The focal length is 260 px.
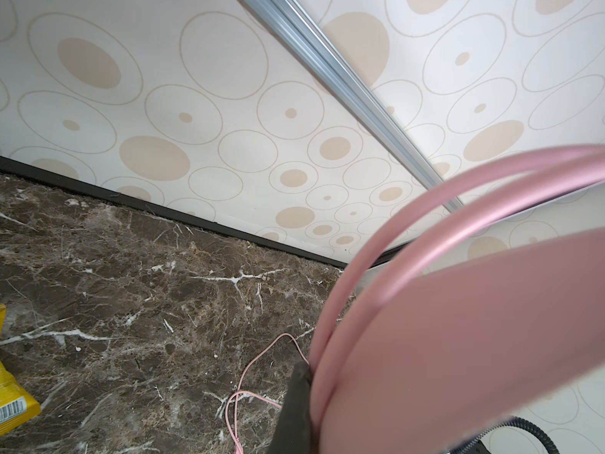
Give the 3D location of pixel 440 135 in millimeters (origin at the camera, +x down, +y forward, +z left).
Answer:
(-159, 466, -258)

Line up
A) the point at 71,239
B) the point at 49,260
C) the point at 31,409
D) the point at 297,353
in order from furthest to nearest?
1. the point at 297,353
2. the point at 71,239
3. the point at 49,260
4. the point at 31,409

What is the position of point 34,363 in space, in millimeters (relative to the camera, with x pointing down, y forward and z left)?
(161, 344, 339)

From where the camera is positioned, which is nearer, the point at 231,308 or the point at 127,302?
the point at 127,302

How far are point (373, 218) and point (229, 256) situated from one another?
0.40m

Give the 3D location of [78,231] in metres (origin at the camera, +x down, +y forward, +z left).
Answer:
(0.006, 0.427, 0.353)

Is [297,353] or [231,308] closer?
[231,308]

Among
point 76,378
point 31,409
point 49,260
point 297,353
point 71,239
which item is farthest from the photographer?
point 297,353

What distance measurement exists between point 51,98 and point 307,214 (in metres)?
0.48

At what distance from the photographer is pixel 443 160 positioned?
0.53 metres

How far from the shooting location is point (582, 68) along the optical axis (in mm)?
368

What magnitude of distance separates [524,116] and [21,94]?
0.76 m

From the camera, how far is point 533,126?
462 mm

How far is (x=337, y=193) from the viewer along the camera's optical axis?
605 millimetres

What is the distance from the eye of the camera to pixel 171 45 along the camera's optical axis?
1.017 feet

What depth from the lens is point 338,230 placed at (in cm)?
77.1

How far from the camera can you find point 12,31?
28.8 cm

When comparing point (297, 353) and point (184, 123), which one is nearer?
point (184, 123)

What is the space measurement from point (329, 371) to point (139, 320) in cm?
47.0

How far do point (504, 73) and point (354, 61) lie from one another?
0.23m

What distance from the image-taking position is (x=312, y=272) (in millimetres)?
798

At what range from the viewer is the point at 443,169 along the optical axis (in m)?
0.55

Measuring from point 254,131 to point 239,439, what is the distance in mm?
514
